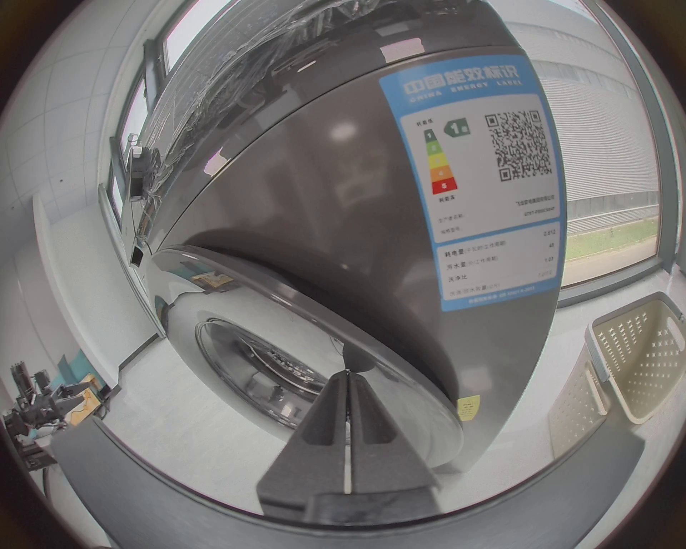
Please tell me the depth of the point at (414, 221) as seen from the camera. I need it in centimeters. No need to be exact.
Approx. 7 cm.
depth from camera for the point at (291, 207)
I need it in centimeters. No need to be exact.
Approx. 9 cm.
Straight-line distance, the point at (382, 159) to the point at (324, 133), in centimeters? No need to be exact.
Approx. 3 cm.
Estimate the distance that separates the point at (464, 216) and the point at (414, 221). I need it in centimeters. No need to be exact.
Approx. 2 cm.
